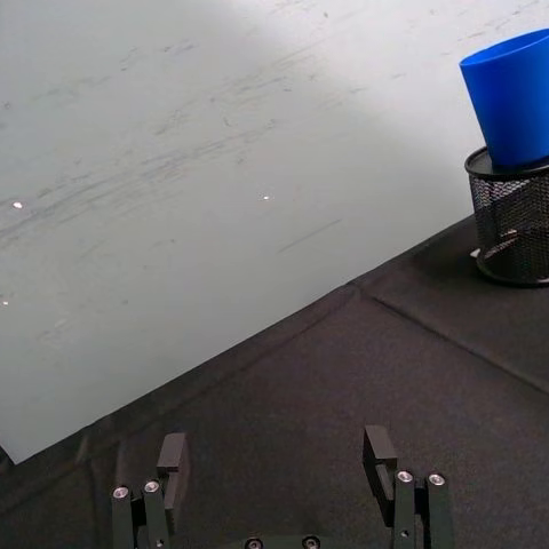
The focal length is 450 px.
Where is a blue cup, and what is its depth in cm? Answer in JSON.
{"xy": [511, 77], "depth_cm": 30.4}
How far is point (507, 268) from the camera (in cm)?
36.8
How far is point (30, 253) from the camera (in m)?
0.63
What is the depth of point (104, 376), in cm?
71.6
